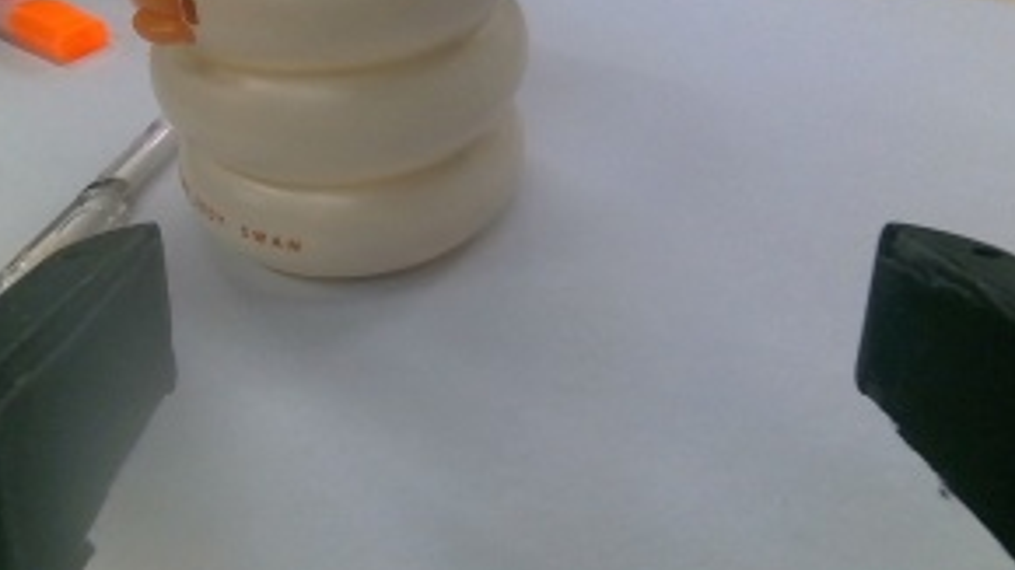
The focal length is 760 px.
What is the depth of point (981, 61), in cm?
29.2
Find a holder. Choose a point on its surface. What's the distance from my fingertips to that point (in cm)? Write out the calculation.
Where the fingertips would meet: at (506, 246), depth ~ 11.2 cm
Holder: at (337, 47), depth ~ 16.4 cm
Forward = object depth - fingertip depth = 16.4 - 11.2 = 5.2 cm
Right of the fingertips ~ -3.2 cm
Down from the fingertips ~ -4.0 cm
Distance = sqrt(forward**2 + right**2 + down**2) = sqrt(5.2**2 + (-3.2)**2 + (-4.0)**2) = 7.3 cm
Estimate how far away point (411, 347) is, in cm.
19.3
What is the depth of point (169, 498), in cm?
16.1
